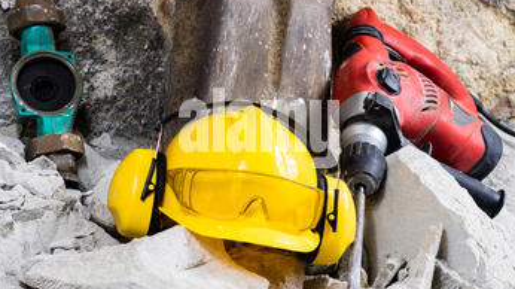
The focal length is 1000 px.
The image puts the green pipe valve at a depth of 1.47 metres.
The image puts the surface at 430,99 at a depth of 1.57 metres.
The image puts the red tool housing at a depth of 1.56 metres.
